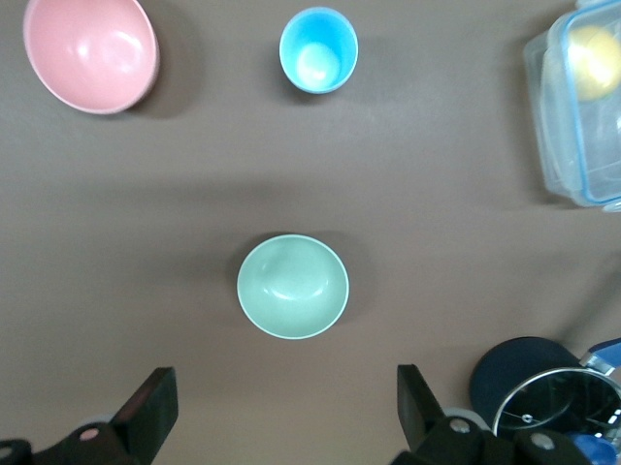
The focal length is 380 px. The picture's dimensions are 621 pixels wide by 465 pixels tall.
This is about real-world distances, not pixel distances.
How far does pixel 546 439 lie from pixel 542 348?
0.489 meters

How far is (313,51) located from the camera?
43.1cm

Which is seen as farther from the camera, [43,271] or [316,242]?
[43,271]

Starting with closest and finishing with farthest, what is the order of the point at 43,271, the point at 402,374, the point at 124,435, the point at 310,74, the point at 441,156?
1. the point at 124,435
2. the point at 402,374
3. the point at 310,74
4. the point at 441,156
5. the point at 43,271

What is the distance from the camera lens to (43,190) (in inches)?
18.85

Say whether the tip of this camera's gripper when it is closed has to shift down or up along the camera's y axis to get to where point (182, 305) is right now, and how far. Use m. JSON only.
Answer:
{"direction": "down", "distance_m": 0.039}

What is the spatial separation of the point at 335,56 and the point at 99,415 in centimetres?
60.6

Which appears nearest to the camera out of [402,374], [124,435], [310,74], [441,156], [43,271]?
[124,435]

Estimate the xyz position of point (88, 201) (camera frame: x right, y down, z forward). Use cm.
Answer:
(-29.0, -4.2, 48.2)

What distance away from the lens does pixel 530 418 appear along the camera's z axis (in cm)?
47.4

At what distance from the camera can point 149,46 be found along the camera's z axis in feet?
1.371

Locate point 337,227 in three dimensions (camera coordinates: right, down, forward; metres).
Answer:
(0.031, -0.009, 0.489)

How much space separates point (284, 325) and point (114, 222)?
260mm

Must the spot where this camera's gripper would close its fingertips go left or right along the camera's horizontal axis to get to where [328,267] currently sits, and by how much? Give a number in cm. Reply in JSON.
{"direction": "right", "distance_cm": 3.1}

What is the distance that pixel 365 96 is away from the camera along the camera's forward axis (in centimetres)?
44.9

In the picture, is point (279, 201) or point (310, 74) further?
point (279, 201)

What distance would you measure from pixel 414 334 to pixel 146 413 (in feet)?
1.497

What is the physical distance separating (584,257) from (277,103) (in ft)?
1.473

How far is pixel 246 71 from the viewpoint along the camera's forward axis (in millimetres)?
443

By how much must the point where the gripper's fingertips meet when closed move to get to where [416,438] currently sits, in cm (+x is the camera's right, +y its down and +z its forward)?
(4.4, 0.6, -4.5)

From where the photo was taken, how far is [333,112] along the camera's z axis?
454 mm

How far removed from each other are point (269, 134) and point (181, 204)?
0.145 meters

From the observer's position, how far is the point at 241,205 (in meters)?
0.483

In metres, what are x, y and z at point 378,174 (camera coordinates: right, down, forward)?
(0.083, -0.074, 0.472)

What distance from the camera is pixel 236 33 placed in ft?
1.423

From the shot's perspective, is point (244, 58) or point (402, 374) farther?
point (244, 58)

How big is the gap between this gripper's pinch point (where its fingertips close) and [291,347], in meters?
0.382
